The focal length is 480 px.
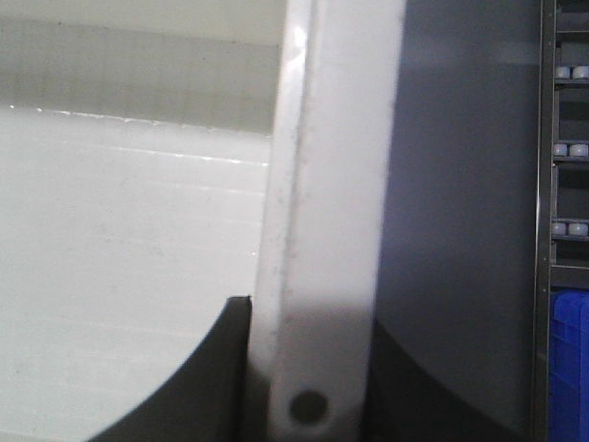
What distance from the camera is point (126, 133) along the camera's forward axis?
1.004 ft

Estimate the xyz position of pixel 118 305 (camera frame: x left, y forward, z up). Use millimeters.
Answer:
(111, 304, -53)

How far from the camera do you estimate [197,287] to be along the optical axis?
1.038 feet

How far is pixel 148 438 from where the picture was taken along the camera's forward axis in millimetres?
67

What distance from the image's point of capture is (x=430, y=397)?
7.7cm

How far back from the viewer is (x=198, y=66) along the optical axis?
0.333 m

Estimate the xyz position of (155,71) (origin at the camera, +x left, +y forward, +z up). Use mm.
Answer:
(98, 334, 106)

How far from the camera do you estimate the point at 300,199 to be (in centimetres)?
7.8

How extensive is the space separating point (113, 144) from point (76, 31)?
0.101 m

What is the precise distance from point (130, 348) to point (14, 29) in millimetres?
241

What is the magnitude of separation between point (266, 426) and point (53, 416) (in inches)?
12.35

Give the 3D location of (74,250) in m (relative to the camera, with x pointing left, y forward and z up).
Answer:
(0.143, 0.314, -0.019)

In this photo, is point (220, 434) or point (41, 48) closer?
point (220, 434)

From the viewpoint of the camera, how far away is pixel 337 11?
77mm

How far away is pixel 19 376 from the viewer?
328mm

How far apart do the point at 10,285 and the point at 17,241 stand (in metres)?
0.032

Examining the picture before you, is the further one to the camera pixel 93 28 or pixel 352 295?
pixel 93 28

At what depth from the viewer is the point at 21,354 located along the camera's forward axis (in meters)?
0.326

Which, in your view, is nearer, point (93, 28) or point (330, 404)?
point (330, 404)

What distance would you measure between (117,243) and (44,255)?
5.2 cm
